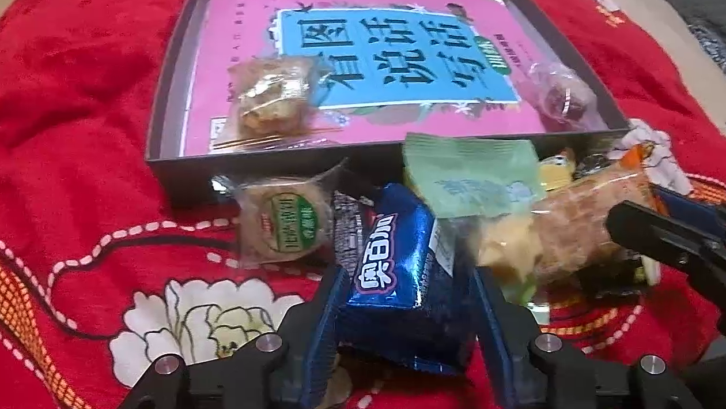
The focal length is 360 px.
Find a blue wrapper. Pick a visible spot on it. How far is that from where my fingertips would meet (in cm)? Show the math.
Where the fingertips would meet: pixel (412, 276), depth ≈ 13.1 cm
Blue wrapper: pixel (405, 312), depth ≈ 10.3 cm
Ahead = object depth − fingertip depth = 10.3 − 13.1 = -2.8 cm
Right of the fingertips ≈ -0.2 cm
Down from the fingertips ≈ 0.4 cm
Straight-line distance = √(ahead² + right² + down²) = √((-2.8)² + (-0.2)² + 0.4²) = 2.8 cm
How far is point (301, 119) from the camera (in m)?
0.17
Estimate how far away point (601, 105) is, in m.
0.25
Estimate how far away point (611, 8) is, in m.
0.45
